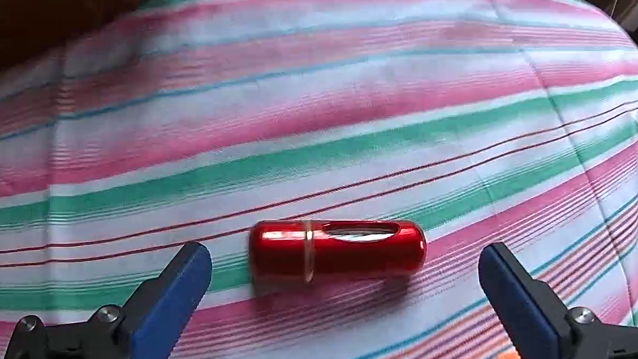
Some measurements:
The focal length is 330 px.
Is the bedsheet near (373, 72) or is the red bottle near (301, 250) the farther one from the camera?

The bedsheet is deeper.

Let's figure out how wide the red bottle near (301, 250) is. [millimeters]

roughly 22mm

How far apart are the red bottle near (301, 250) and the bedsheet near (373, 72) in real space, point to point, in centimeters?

I'd say 11.4cm.

